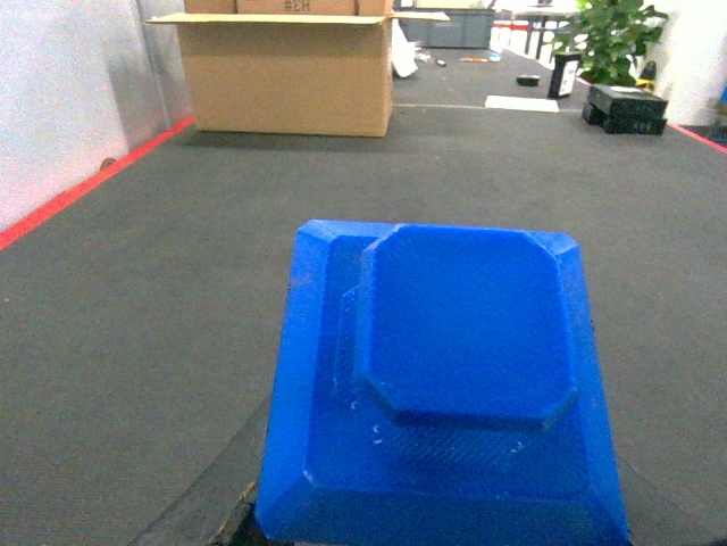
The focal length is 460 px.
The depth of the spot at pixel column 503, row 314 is 6.4 cm.
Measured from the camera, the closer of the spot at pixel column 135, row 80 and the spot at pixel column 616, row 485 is the spot at pixel column 616, row 485.
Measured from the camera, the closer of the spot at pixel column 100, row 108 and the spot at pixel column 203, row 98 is the spot at pixel column 100, row 108.
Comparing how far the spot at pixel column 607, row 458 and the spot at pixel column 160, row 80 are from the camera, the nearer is the spot at pixel column 607, row 458.
